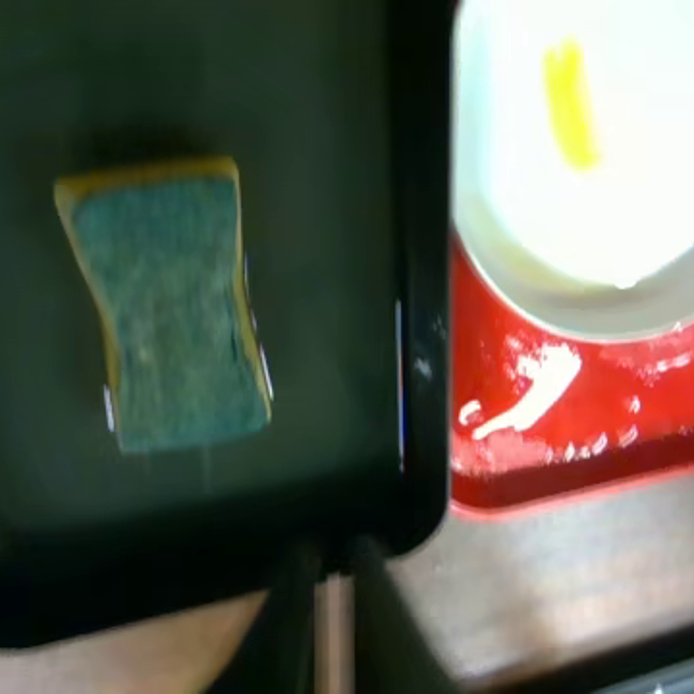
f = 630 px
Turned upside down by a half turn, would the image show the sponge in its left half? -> no
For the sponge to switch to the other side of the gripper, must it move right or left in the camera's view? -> right
